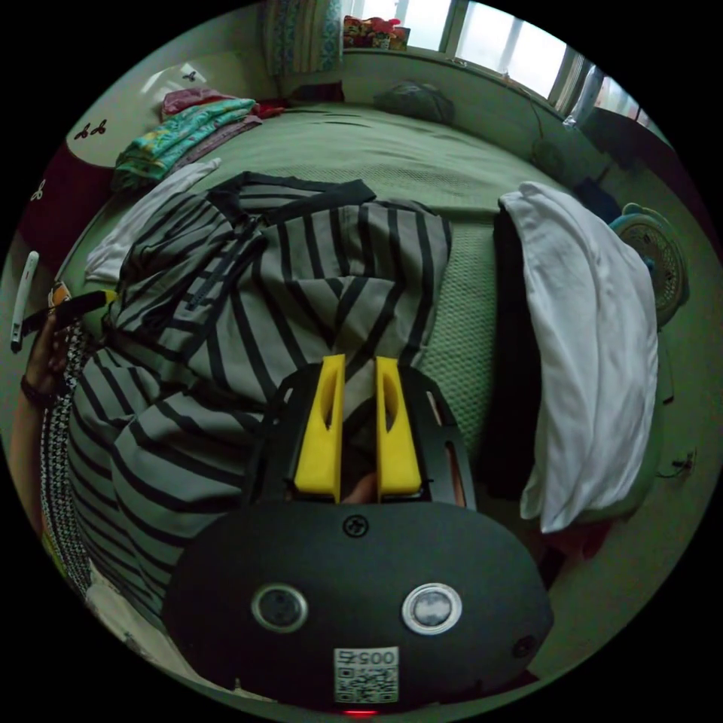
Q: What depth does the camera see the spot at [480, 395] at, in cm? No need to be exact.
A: 20 cm.
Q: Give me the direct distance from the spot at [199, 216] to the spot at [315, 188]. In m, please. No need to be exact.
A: 0.21 m.
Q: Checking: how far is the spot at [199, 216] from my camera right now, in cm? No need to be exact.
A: 24 cm.
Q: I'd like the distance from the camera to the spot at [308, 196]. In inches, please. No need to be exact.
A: 10 in.
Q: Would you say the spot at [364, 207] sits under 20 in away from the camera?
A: Yes.
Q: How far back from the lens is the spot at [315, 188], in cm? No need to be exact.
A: 27 cm.
